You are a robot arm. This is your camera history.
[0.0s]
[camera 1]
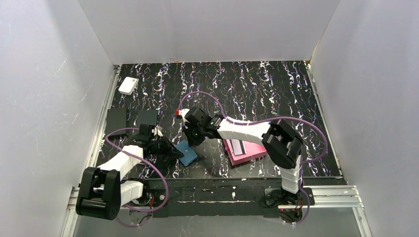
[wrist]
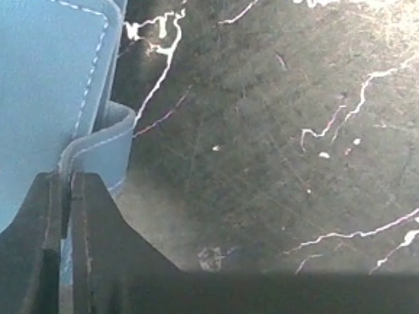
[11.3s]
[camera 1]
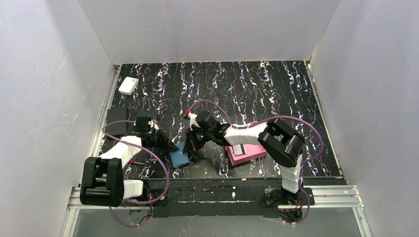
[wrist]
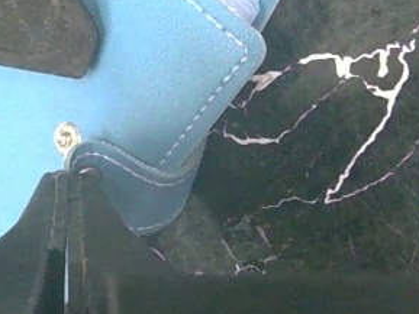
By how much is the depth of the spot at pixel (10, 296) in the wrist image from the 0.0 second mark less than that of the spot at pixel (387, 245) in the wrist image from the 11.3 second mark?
8.0cm
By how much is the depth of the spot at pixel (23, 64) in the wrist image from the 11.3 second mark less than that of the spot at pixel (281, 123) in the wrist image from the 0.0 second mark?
4.6cm
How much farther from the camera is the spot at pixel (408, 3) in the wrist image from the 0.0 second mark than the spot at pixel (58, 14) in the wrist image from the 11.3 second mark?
3.4cm
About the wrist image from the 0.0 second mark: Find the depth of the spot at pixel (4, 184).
Approximately 16.0cm
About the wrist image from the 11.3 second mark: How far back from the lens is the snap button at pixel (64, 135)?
Approximately 15.8cm
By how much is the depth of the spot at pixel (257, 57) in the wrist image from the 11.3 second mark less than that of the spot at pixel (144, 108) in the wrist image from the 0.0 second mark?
5.2cm
